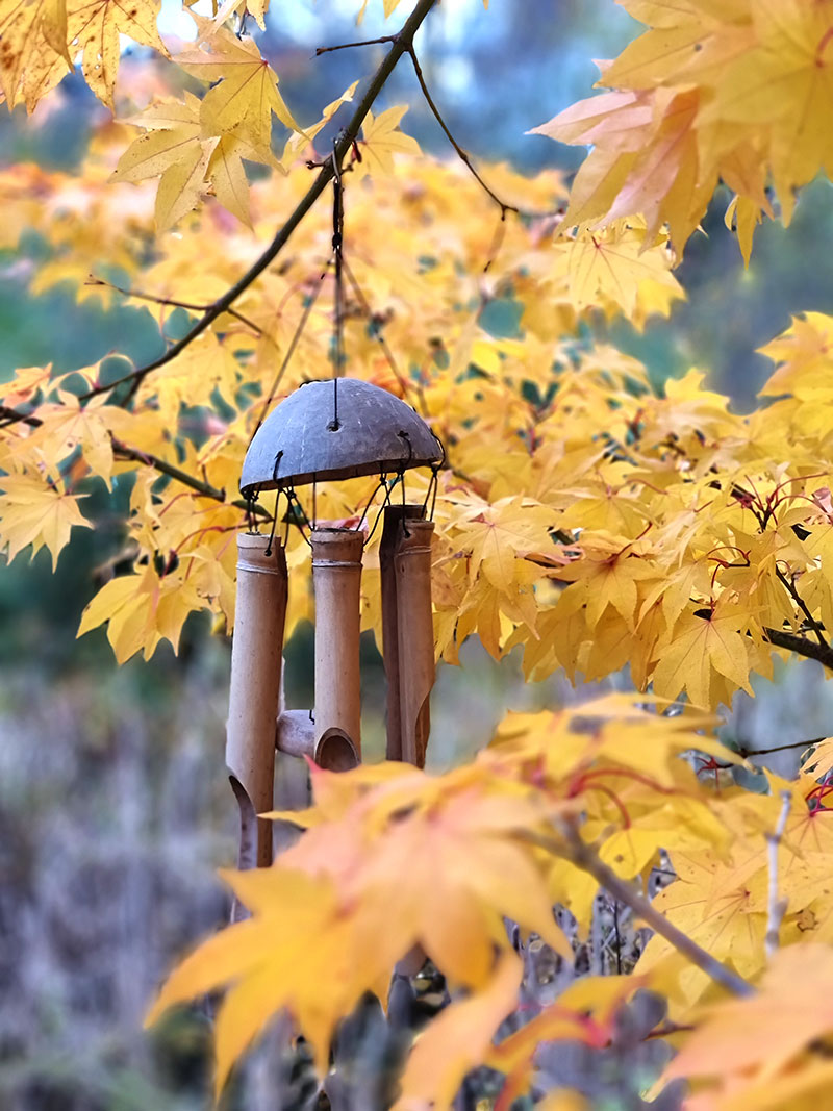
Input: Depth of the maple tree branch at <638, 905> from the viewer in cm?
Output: 65.1 cm.
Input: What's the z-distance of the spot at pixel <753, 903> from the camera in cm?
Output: 85.5 cm.
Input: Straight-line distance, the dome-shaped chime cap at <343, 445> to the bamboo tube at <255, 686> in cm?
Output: 15.9 cm.
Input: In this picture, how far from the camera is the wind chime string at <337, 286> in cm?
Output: 100.4 cm.
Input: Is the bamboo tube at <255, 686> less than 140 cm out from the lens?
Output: Yes.
